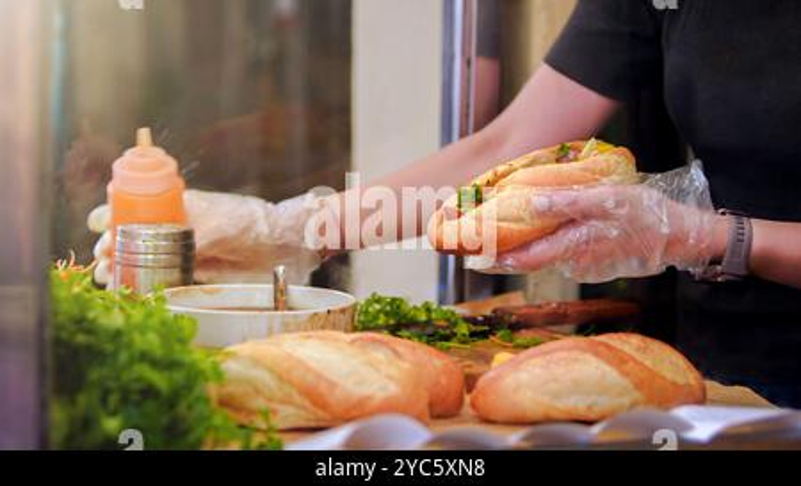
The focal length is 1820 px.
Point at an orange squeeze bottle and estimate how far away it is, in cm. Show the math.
Position in the image: (145, 187)
Opposite edges: (113, 260), (148, 129)
Span in the image = √((148 - 113)² + (260 - 129)²) = 136 px
True span ≈ 11.5 cm
Depth = focal length · true span / span in the image = 1820 · 11.5 / 136 = 153.9 cm
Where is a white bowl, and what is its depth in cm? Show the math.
Position in the image: (258, 321)
Opposite edges: (168, 307), (355, 310)
Span in the image = √((355 - 168)² + (310 - 307)²) = 187 px
True span ≈ 15.4 cm
Depth = focal length · true span / span in the image = 1820 · 15.4 / 187 = 149.9 cm
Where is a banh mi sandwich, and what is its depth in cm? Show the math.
Position in the image: (515, 191)
Opposite edges: (431, 241), (625, 148)
Span in the image = √((625 - 431)² + (241 - 148)²) = 215 px
True span ≈ 18.0 cm
Depth = focal length · true span / span in the image = 1820 · 18.0 / 215 = 152.4 cm
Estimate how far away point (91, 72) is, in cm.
144.2
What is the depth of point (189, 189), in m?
1.603
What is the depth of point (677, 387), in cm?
143.8
